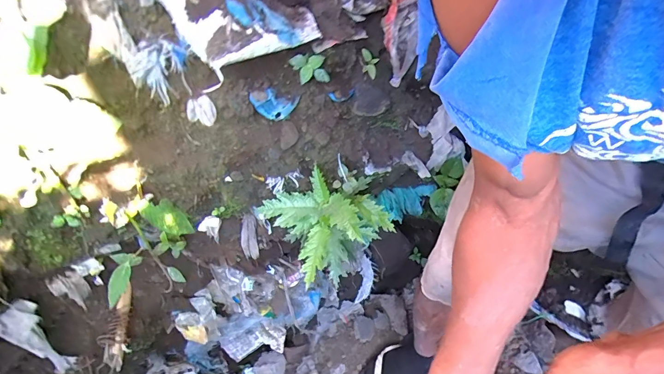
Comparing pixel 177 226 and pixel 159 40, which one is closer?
pixel 159 40

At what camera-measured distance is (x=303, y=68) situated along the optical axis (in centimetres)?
50.4

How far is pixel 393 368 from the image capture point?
2.816 ft

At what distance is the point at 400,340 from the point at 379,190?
460mm

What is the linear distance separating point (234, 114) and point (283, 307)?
511mm

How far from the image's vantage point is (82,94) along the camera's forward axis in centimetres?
46.9

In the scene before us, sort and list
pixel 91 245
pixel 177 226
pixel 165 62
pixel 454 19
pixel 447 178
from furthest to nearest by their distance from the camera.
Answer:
1. pixel 447 178
2. pixel 91 245
3. pixel 177 226
4. pixel 165 62
5. pixel 454 19

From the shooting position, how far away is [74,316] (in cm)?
59.9

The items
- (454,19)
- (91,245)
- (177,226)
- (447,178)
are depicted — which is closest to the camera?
(454,19)

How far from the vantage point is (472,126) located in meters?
0.23

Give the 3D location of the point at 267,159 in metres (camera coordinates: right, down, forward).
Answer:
(-0.106, -0.045, 0.597)

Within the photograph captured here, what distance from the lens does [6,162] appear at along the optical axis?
42.0 centimetres

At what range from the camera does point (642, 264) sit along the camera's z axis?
45.2 centimetres

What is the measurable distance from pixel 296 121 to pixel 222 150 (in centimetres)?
12.5

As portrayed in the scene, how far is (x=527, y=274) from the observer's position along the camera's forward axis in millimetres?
343

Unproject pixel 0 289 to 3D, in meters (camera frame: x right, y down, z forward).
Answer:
(-0.413, 0.127, 0.452)

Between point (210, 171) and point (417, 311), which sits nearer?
point (210, 171)

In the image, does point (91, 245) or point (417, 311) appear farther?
point (417, 311)

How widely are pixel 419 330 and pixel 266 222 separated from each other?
395mm

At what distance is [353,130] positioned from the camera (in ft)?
2.06

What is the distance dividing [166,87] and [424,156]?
0.44 meters

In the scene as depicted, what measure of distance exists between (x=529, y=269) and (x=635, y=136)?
17.0 cm

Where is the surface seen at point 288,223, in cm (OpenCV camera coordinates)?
(-7.6, 6.4, 62.7)
